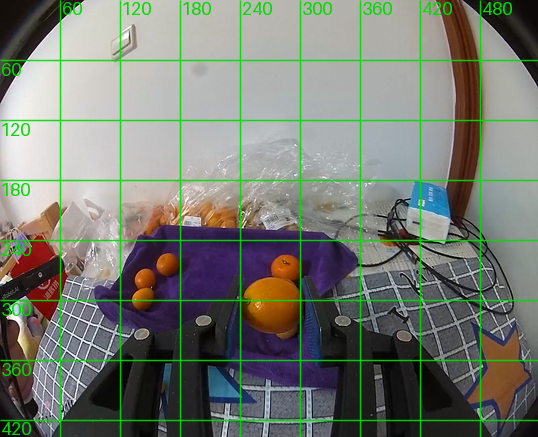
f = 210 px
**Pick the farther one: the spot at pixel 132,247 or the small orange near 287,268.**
the spot at pixel 132,247

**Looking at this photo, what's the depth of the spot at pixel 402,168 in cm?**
40.1 cm

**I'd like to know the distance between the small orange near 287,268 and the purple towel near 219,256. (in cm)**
13.9 cm

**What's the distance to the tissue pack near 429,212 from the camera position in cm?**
28.5 cm

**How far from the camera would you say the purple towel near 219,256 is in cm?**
35.1 cm

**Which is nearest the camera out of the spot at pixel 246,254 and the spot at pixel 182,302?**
the spot at pixel 182,302

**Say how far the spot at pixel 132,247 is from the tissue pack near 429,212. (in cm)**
55.1 cm

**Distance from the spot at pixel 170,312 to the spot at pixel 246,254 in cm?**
15.8 cm

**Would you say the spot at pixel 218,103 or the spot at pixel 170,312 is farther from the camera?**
the spot at pixel 218,103

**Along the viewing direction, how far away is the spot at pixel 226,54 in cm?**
30.1 cm

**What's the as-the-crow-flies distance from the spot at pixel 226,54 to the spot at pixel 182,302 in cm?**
46.4 cm

